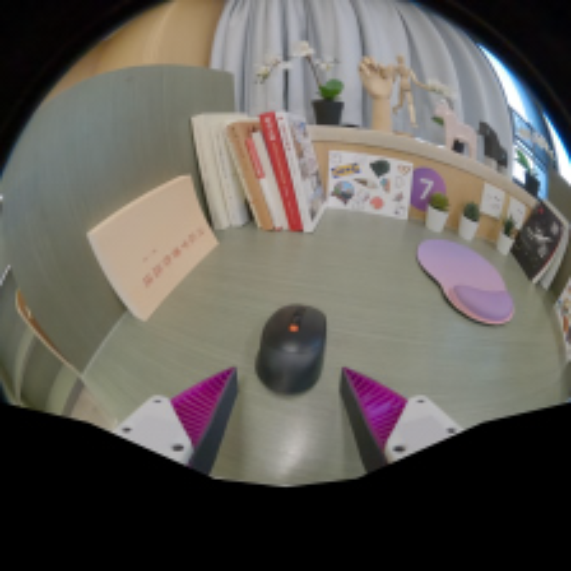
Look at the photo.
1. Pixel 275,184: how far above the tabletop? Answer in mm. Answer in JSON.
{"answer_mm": 100}
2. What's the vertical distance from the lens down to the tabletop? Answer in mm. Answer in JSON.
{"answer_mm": 206}
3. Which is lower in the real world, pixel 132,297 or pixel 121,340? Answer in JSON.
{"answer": "pixel 121,340"}
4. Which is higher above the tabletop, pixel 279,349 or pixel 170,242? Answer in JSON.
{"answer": "pixel 170,242"}
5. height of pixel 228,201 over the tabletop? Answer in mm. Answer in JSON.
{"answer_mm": 62}
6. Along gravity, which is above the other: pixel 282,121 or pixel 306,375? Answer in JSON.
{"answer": "pixel 282,121"}
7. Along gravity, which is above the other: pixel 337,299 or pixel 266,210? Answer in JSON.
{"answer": "pixel 266,210"}
